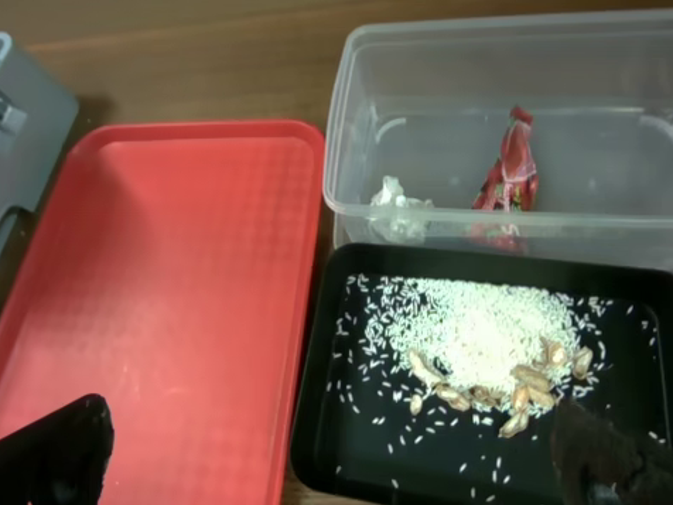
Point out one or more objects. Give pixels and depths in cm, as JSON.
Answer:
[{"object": "crumbs", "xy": [477, 330], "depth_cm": 36.5}, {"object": "red wrapper", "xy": [513, 164], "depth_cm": 40.8}]

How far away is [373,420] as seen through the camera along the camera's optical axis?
1.162 ft

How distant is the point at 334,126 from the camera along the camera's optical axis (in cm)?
35.1

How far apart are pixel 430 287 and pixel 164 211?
0.277 m

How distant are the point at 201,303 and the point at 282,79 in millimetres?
273

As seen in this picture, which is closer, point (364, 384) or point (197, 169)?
point (364, 384)

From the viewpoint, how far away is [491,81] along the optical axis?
42.1 centimetres

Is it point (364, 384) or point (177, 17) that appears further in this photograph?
point (177, 17)

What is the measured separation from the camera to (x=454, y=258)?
1.216 ft

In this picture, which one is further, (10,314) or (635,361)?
(10,314)

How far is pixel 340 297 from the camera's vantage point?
0.396 metres

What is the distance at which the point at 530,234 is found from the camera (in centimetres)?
31.1

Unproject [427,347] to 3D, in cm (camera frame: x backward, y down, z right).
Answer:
(-37.0, 7.6, 7.3)

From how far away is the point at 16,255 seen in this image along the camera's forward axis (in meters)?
0.473

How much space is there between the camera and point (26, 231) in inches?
19.07

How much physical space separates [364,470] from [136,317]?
9.65 inches

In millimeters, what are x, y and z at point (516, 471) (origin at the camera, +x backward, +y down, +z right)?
(-325, 155, 128)

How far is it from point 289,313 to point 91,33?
1.659 feet
